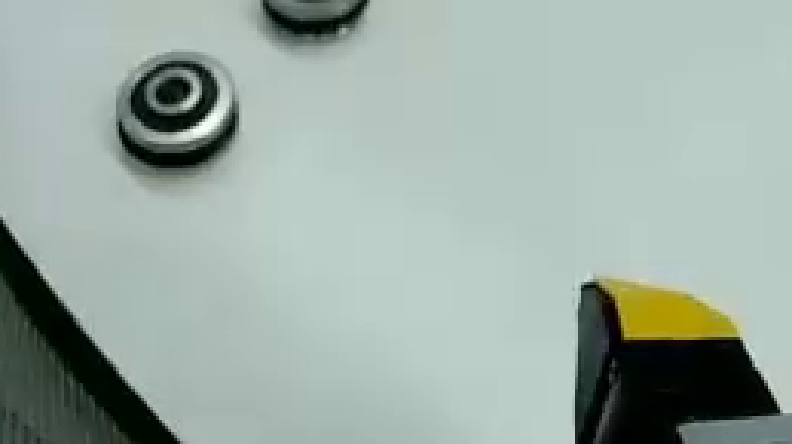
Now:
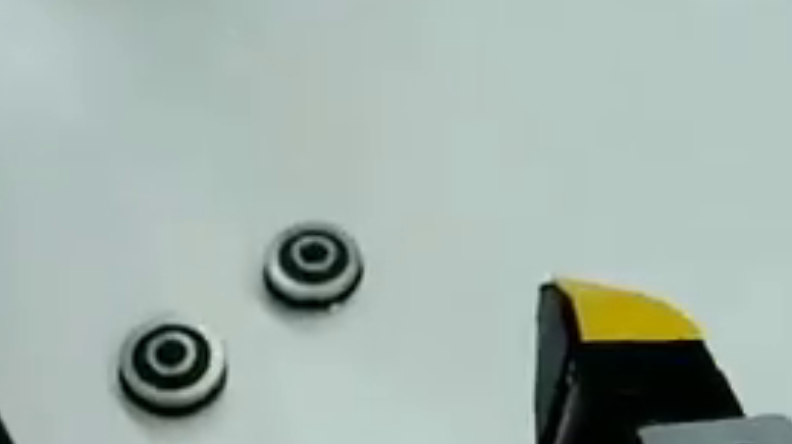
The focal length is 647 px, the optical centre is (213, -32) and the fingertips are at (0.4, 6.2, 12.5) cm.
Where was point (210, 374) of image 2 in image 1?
[218, 111]
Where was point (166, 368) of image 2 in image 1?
[169, 108]
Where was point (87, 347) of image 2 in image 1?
[79, 109]
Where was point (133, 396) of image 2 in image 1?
[134, 148]
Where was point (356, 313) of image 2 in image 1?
[365, 40]
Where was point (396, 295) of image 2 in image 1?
[407, 16]
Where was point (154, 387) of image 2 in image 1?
[157, 131]
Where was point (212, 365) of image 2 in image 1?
[220, 101]
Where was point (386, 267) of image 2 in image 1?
out of view
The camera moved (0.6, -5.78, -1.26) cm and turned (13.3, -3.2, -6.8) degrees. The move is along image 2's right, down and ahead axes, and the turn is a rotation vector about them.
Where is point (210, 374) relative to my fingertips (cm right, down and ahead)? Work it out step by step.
In image 1: (218, 111)
Lens distortion: too large to triangulate
Depth ≈ 21.2 cm
Right of the camera ≈ -0.1 cm
Down from the camera ≈ 15.4 cm
From the fingertips = (right, down, depth) - fingertips = (-0.1, 15.4, 21.2) - (0.4, 6.2, 12.5) = (-0.5, 9.2, 8.7) cm
Between the fingers? no
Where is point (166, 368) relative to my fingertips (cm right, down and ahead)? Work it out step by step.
In image 1: (169, 108)
Lens distortion: too large to triangulate
Depth ≈ 21.3 cm
Right of the camera ≈ -1.8 cm
Down from the camera ≈ 15.3 cm
From the fingertips = (right, down, depth) - fingertips = (-1.8, 15.3, 21.3) - (0.4, 6.2, 12.5) = (-2.2, 9.1, 8.8) cm
Between the fingers? no
